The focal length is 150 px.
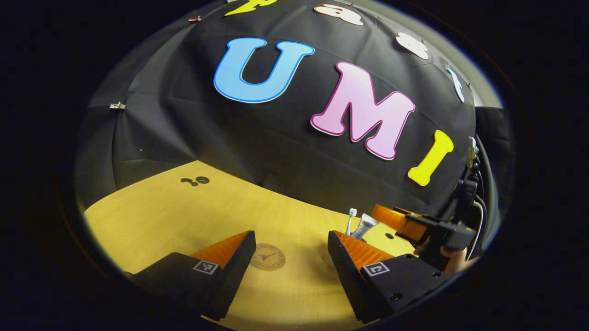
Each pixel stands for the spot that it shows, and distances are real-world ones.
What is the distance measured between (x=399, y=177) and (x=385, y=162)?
12.4 centimetres

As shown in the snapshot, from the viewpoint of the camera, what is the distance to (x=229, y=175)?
58.5 cm

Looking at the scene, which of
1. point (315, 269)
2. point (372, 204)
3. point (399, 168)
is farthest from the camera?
point (372, 204)

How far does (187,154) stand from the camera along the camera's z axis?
53.9 centimetres

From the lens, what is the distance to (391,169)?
505 millimetres

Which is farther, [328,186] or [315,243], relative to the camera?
[328,186]

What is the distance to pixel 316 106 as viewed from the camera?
1.424 ft

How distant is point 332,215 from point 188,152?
28.29 inches

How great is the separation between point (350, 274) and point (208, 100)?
63.8cm

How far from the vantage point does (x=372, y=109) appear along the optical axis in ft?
1.385

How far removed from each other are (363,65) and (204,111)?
631 millimetres

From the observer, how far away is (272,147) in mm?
512

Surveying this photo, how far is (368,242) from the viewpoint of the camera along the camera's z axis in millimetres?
427

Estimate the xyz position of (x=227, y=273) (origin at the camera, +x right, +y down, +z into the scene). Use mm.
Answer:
(-44, 78, 66)

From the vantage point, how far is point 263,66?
0.372 meters

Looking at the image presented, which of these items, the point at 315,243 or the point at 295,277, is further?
the point at 315,243

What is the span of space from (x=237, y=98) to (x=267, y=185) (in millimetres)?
405

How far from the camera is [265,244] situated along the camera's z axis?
31.1 cm

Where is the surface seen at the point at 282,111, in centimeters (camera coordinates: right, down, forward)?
(-3.6, -21.2, 44.7)

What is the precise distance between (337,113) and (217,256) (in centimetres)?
49.7

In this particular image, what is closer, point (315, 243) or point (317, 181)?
point (315, 243)

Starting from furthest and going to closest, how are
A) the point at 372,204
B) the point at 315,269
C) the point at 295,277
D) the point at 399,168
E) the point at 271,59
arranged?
1. the point at 372,204
2. the point at 399,168
3. the point at 271,59
4. the point at 315,269
5. the point at 295,277

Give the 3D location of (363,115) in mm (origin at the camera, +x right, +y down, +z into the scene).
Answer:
(237, -208, 433)
